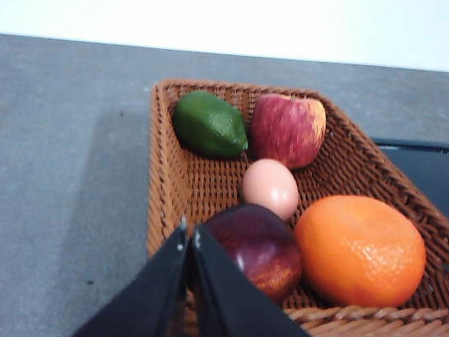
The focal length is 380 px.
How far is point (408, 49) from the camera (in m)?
0.765
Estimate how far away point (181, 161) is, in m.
0.348
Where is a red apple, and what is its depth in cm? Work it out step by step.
Pixel: (287, 123)
Edge pixels: (251, 127), (324, 136)
Size in pixels = √((324 − 251)² + (136 − 127)²) = 74 px
Real size ≈ 6.7 cm
Depth = focal length × real size ÷ size in pixels = 380 × 6.7 ÷ 74 = 34.4 cm
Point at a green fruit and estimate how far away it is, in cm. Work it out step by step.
Pixel: (208, 125)
Edge pixels: (175, 106), (246, 148)
Size in pixels = √((246 − 175)² + (148 − 106)²) = 82 px
Real size ≈ 8.1 cm
Depth = focal length × real size ÷ size in pixels = 380 × 8.1 ÷ 82 = 37.5 cm
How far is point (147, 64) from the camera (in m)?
0.631
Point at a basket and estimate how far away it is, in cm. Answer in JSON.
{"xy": [193, 187], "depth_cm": 33.9}
